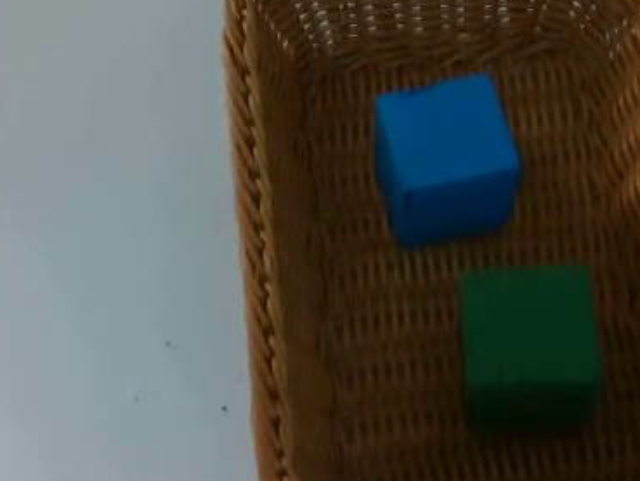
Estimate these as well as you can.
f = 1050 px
- What's the z-distance of pixel (x=134, y=400) from the camera?
A) 18 inches
B) 102 inches
C) 57 inches
D) 32 inches
- A)
- What's the z-distance of pixel (x=469, y=96) from the camera?
A) 10 inches
B) 17 inches
- B)
- What's the z-distance of pixel (x=316, y=2) from the camera?
A) 9 inches
B) 19 inches
C) 4 inches
- B)
- What's the z-distance of pixel (x=113, y=240) from the camera?
A) 19 inches
B) 42 inches
- A)
